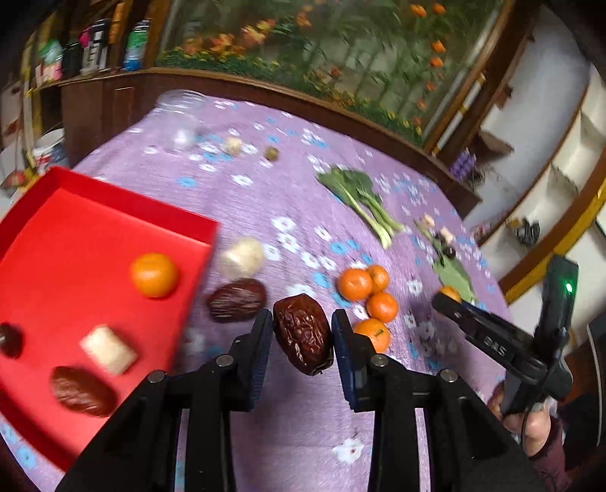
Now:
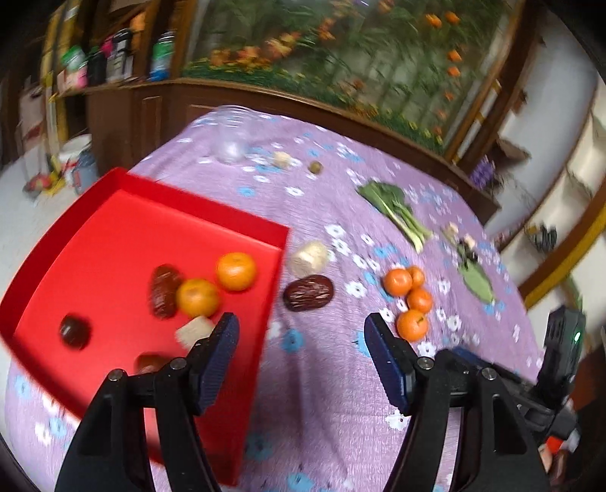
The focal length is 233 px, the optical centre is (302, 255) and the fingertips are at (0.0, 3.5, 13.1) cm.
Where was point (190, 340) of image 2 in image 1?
[101, 354]
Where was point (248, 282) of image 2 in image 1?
[165, 287]
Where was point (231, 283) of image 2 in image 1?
[147, 288]
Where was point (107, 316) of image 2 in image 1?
[37, 324]
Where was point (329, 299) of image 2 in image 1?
[260, 308]
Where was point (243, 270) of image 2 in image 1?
[159, 273]
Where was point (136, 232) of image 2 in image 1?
[70, 232]
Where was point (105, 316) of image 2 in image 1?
[36, 325]
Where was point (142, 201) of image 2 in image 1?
[79, 198]
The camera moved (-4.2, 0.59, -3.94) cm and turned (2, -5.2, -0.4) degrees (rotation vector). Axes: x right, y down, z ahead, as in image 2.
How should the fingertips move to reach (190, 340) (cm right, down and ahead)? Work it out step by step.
In image 1: (101, 354)
Lens distortion: too large to triangulate
Depth ≈ 13.5 cm
Right of the camera ≈ -7.4 cm
Down from the camera ≈ 5.7 cm
From the fingertips = (right, down, depth) - fingertips = (-7.4, 5.7, 13.5) - (0.0, 3.5, 13.1) = (-7.4, 2.2, 0.4) cm
Would the fingertips close on that exact spot? no
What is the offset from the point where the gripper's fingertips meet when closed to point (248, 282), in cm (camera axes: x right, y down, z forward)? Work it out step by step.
In image 1: (165, 287)
Lens distortion: too large to triangulate
Depth ≈ 19.6 cm
Right of the camera = (x - centre x) * depth / focal length = (248 - 302) * 19.6 / 233 = -4.5 cm
Down from the camera = (y - centre y) * depth / focal length = (282 - 255) * 19.6 / 233 = 2.3 cm
From the fingertips = (right, down, depth) - fingertips = (-4.5, 2.3, 19.6) - (0.0, 3.5, 13.1) = (-4.5, -1.2, 6.5) cm
Would the fingertips close on that exact spot? no
